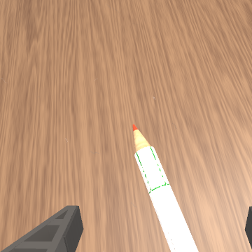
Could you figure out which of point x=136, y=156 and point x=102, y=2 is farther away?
Comparing point x=102, y=2 and point x=136, y=156, the more distant object is point x=102, y=2.
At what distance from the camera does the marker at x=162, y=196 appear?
In camera coordinates, the marker at x=162, y=196 has a depth of 160mm.
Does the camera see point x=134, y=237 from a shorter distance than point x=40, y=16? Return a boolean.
true
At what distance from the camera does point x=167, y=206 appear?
The camera is separated from point x=167, y=206 by 157mm.
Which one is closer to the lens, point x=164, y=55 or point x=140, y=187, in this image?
Comparing how far point x=164, y=55 and point x=140, y=187 are from the camera, the nearer is point x=140, y=187.
